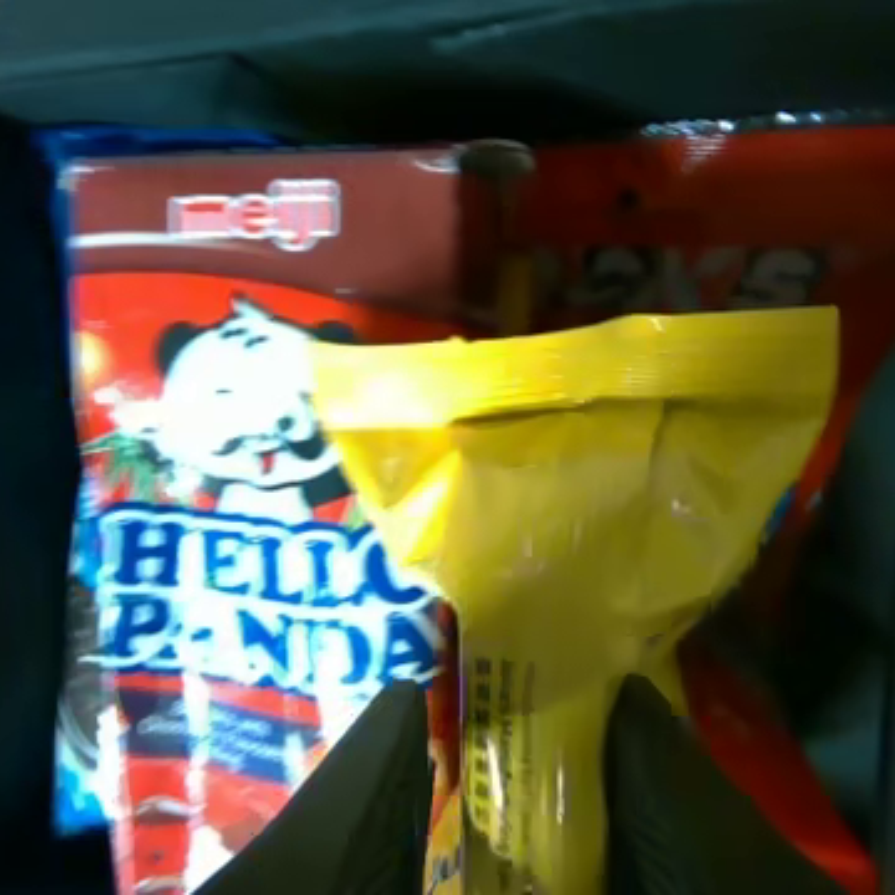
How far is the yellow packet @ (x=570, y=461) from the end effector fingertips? My estimate: 35 millimetres.
